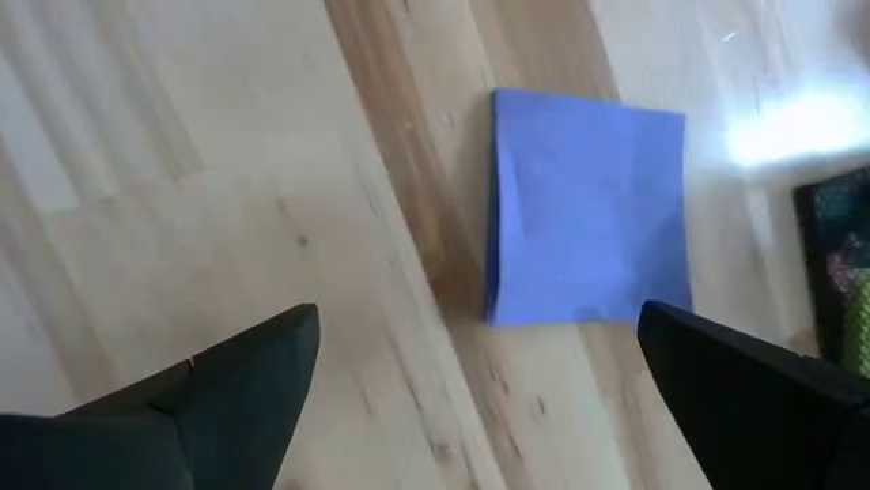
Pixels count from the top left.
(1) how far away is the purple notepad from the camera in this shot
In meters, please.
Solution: 0.148
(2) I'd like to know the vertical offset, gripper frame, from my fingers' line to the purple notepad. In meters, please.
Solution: up: 0.011
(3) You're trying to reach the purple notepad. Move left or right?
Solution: right
